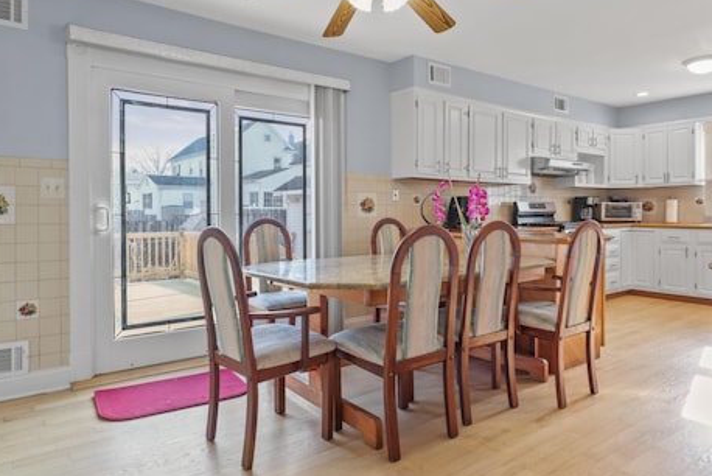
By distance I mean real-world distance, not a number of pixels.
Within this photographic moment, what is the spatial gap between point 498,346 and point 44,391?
275 centimetres

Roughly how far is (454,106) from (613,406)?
3.04 meters

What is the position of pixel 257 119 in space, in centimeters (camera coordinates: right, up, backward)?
(-82, 99, -404)

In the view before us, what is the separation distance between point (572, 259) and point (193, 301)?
262 cm

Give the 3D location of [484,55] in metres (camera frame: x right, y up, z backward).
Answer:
(1.19, 1.70, -4.46)

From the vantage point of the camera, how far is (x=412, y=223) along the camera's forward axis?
490cm

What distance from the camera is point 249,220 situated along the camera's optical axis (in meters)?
4.03

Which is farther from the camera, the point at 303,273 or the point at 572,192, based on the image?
the point at 572,192

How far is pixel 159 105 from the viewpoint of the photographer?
3471 millimetres

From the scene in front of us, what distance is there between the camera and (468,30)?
3.80 meters

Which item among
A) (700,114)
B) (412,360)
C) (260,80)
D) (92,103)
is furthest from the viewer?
(700,114)

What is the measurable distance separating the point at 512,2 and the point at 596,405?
2606mm

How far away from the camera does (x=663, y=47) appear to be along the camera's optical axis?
165 inches

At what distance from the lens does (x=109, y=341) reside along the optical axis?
328cm

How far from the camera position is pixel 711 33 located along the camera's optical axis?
12.6 feet

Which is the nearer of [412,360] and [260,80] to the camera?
[412,360]

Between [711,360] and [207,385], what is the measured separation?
11.6 feet

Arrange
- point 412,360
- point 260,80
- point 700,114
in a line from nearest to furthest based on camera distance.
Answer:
point 412,360, point 260,80, point 700,114

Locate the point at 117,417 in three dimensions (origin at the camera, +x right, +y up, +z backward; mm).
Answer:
(-1258, -943, -2649)

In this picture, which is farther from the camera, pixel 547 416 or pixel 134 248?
pixel 134 248

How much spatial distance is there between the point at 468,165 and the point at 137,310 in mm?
3280

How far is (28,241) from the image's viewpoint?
2.95 m

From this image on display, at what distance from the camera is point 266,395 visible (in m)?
2.98
